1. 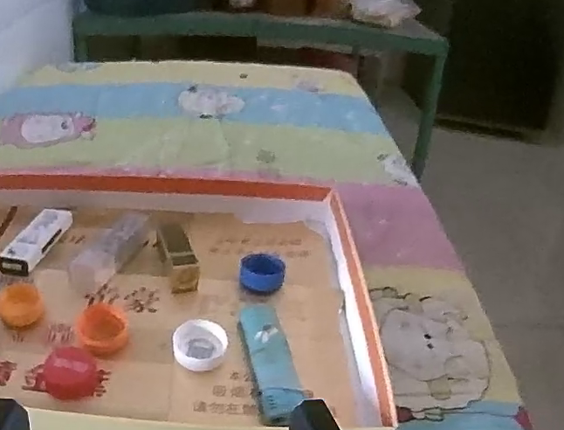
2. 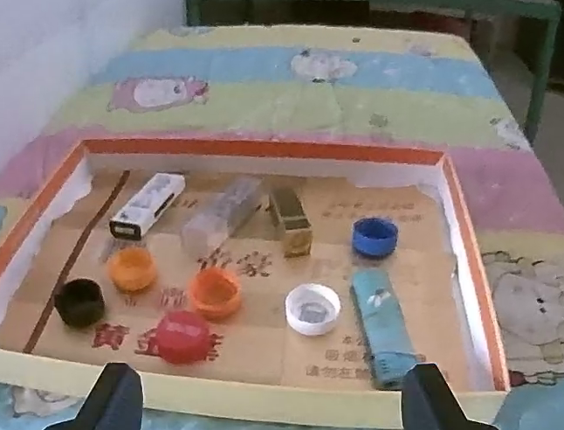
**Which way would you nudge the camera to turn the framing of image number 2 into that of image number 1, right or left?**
right

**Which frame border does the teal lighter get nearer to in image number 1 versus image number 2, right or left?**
left

